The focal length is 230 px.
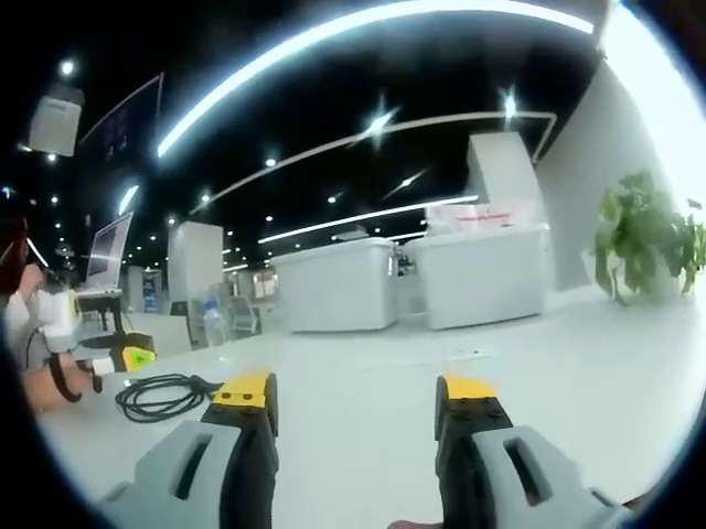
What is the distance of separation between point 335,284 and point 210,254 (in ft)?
15.203

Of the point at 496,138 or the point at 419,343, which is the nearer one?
the point at 419,343

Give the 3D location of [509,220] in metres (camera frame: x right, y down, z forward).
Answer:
(0.416, -0.127, 0.564)

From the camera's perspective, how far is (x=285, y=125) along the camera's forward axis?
2.423 meters

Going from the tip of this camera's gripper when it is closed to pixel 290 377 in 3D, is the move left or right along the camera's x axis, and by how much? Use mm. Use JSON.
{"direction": "left", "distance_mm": 137}

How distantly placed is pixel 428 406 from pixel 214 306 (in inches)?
19.93

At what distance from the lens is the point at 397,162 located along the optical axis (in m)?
3.507

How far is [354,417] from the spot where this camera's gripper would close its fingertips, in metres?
0.149

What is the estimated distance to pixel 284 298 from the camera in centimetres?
78.5

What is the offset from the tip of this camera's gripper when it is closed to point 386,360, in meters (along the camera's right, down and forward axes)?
(0.033, 0.125, 0.286)

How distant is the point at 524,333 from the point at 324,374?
1.364 feet

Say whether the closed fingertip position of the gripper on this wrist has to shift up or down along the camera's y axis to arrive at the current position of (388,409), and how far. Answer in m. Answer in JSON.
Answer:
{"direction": "down", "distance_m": 0.111}

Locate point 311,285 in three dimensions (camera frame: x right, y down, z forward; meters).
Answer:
(-0.166, 0.066, 0.739)

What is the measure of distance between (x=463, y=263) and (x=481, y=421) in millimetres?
530

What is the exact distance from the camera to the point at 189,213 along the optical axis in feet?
12.408

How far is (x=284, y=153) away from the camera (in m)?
2.950

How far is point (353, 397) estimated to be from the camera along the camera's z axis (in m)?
0.275

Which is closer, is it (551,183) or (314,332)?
(314,332)

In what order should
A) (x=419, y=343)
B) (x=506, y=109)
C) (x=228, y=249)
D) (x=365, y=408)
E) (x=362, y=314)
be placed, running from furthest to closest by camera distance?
(x=228, y=249)
(x=506, y=109)
(x=362, y=314)
(x=419, y=343)
(x=365, y=408)

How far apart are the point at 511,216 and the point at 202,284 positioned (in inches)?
192.30

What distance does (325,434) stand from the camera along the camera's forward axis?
187 mm

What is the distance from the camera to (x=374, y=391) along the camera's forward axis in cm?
28.7

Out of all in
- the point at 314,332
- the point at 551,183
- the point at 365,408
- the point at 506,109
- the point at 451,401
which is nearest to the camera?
the point at 451,401

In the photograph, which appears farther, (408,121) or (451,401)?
(408,121)

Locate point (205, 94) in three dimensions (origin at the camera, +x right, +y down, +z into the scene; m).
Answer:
(-1.449, -1.581, 1.329)

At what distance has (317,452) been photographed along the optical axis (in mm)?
157

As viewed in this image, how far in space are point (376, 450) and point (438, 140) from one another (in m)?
3.693
